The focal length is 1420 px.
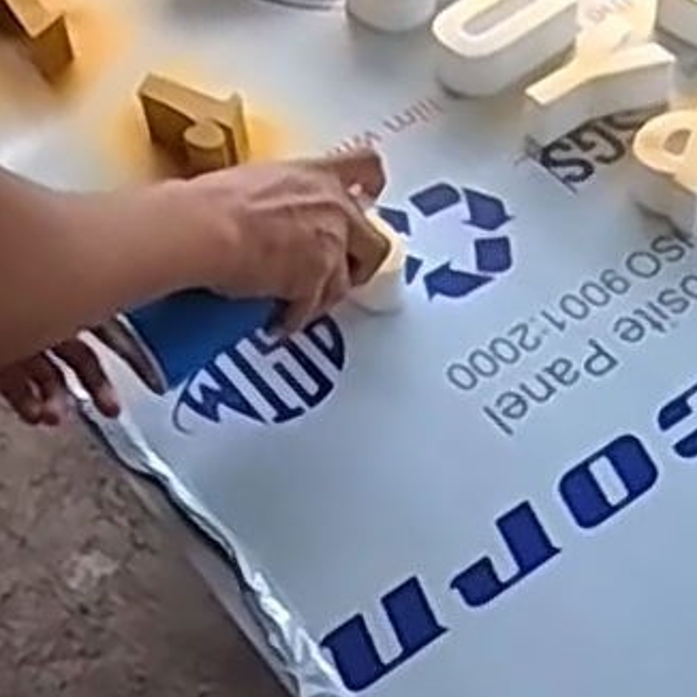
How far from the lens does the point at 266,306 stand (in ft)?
2.925

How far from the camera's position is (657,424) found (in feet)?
2.980

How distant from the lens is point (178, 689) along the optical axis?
1679 mm

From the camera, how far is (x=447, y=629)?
2.704ft

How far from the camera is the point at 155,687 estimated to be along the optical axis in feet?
5.537

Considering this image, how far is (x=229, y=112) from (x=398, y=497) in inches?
13.52

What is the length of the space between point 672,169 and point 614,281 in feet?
0.304

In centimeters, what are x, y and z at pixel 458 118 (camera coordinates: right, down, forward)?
(8.7, -18.1, 112.1)

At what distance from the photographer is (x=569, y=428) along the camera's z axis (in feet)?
2.992

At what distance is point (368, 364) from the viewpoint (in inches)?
37.94

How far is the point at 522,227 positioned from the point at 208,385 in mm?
262

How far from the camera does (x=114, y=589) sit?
5.875 ft

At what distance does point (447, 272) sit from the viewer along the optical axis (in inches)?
39.85

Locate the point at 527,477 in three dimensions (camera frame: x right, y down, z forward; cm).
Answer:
(11.3, 8.2, 89.1)

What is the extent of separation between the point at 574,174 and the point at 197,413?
0.348m

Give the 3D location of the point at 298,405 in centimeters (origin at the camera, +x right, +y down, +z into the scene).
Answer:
(-3.3, 3.8, 94.6)
